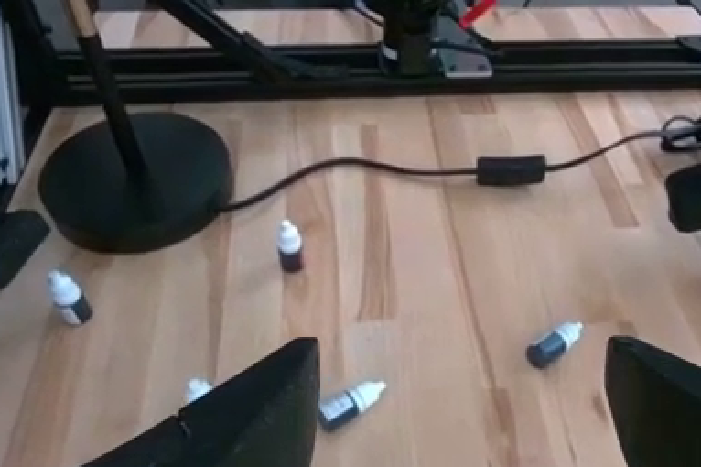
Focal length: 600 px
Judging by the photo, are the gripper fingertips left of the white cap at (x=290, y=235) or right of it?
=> right
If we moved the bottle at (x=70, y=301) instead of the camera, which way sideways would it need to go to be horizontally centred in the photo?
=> right
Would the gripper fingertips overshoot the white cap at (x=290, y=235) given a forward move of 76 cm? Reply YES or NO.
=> YES
